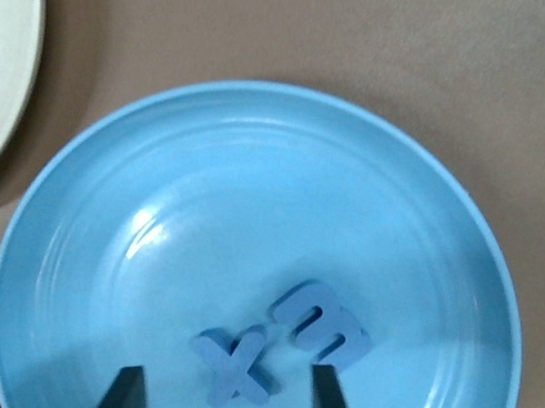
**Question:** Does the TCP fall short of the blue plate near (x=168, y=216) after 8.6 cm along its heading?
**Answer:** no

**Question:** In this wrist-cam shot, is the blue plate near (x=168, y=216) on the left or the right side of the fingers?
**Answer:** left

